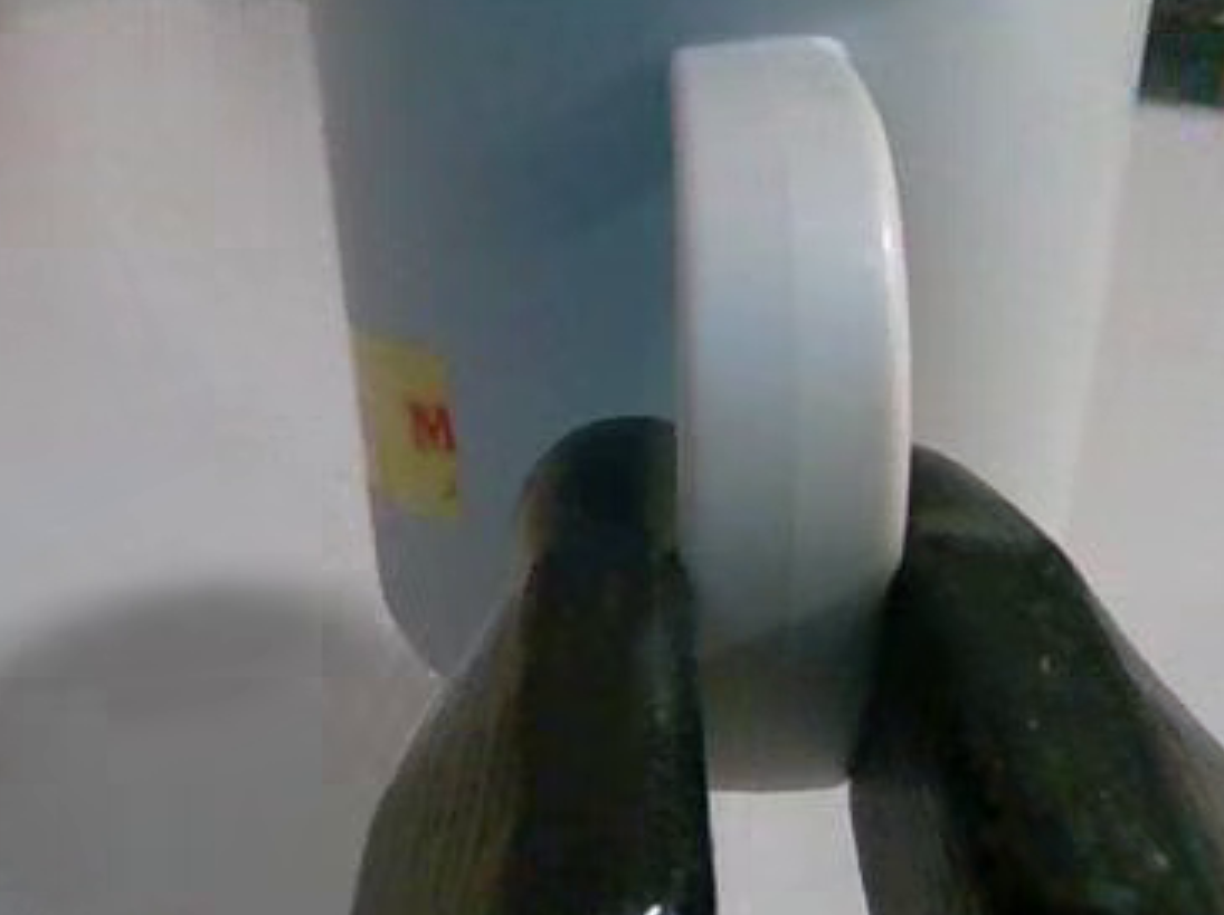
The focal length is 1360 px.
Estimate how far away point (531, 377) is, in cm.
12.2
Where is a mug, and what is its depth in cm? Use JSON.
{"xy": [729, 122], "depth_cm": 8.5}
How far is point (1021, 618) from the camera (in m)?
0.070
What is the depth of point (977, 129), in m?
0.112
